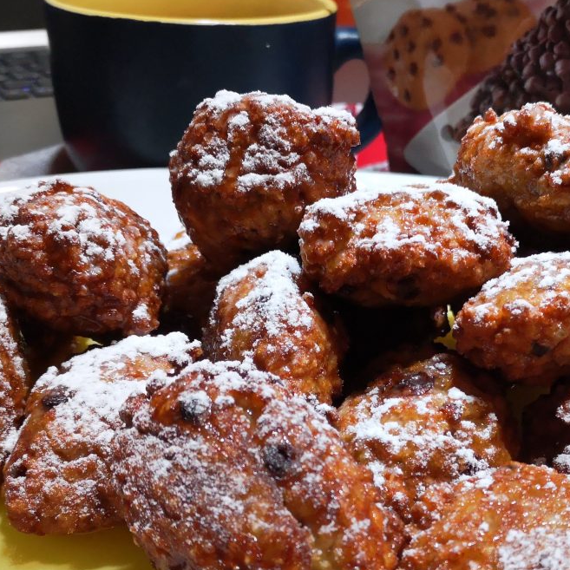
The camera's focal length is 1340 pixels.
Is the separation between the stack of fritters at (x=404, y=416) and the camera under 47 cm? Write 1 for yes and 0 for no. 1
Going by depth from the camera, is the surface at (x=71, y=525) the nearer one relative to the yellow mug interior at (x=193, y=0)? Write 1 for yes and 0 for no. 1
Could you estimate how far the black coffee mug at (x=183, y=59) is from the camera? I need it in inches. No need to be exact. 15 in, roughly.
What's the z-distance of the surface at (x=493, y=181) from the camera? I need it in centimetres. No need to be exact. I'd estimate 27 cm.
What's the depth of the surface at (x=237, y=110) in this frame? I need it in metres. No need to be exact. Around 0.27 m.
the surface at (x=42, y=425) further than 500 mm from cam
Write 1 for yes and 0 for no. 0
